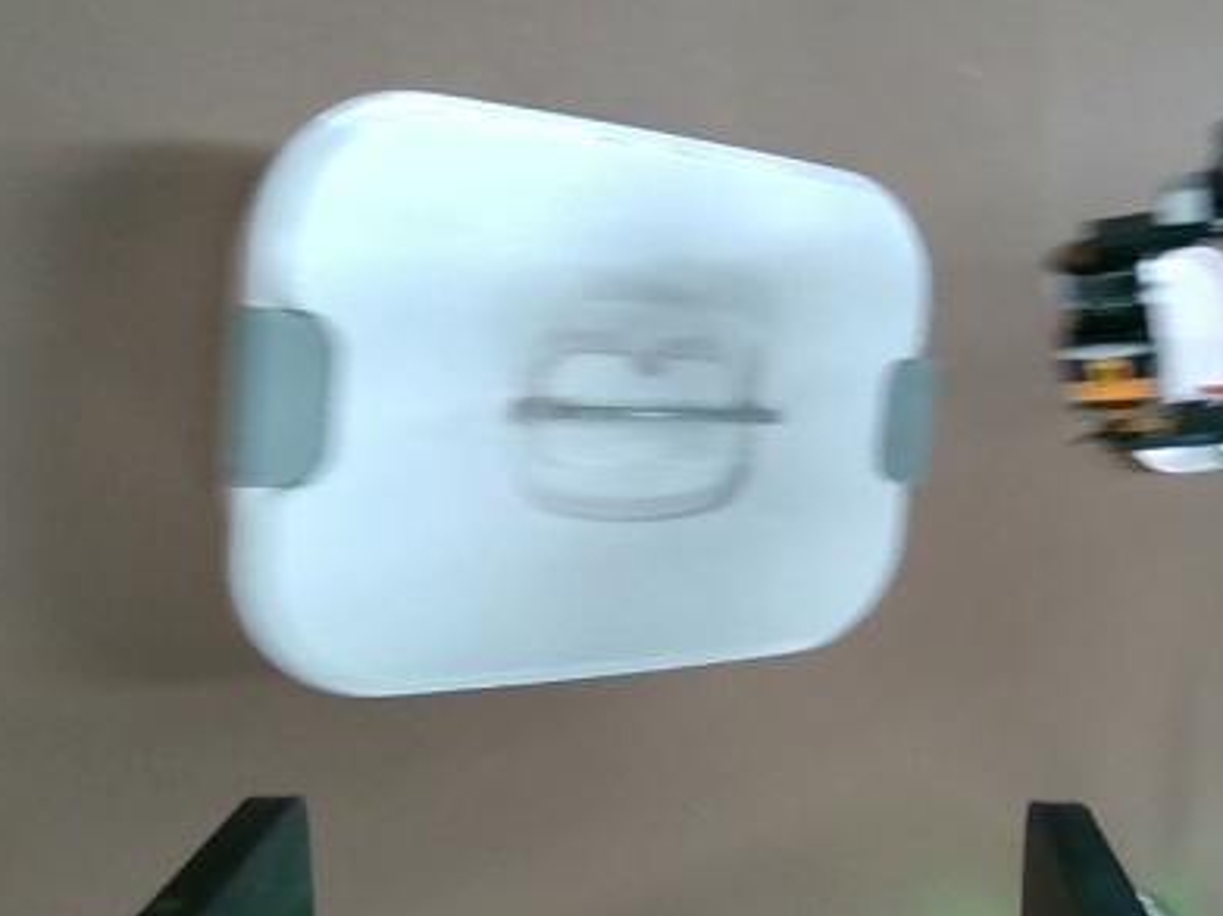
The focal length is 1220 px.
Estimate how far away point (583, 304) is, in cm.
50.9
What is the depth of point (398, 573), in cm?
47.7
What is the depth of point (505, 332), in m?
0.491
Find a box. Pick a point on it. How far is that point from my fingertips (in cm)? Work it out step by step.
Where the fingertips would meet: pixel (665, 868), depth ~ 16.4 cm
Box: pixel (420, 523), depth ~ 48.0 cm
Forward = object depth - fingertip depth = 48.0 - 16.4 = 31.6 cm
Right of the fingertips ~ -11.7 cm
Down from the fingertips ~ -1.7 cm
Distance = sqrt(forward**2 + right**2 + down**2) = sqrt(31.6**2 + (-11.7)**2 + (-1.7)**2) = 33.7 cm
